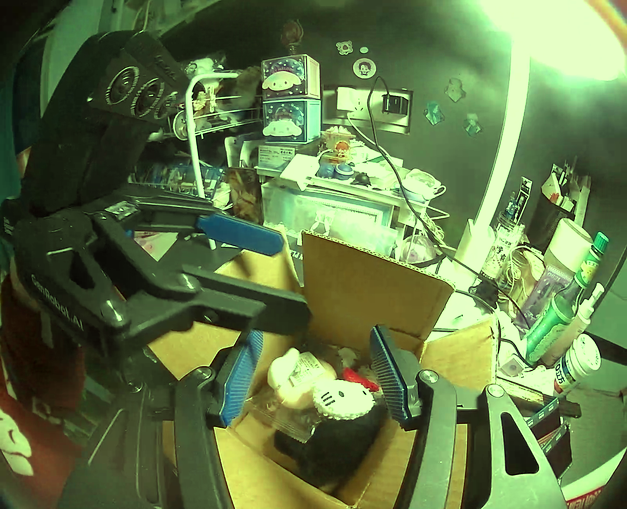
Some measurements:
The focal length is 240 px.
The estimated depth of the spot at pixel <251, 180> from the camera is 18.6 in.
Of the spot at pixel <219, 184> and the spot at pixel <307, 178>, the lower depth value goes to the spot at pixel <307, 178>.
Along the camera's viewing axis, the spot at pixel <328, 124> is 19.3 in out.
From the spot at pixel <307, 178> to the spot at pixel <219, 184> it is 8.6 in.
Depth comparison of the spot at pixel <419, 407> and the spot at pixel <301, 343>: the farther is the spot at pixel <301, 343>.
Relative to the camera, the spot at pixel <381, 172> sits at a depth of 15.3 in.
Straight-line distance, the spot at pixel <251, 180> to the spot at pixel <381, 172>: 10.3 in.
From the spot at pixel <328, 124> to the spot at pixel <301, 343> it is 18.6 in.
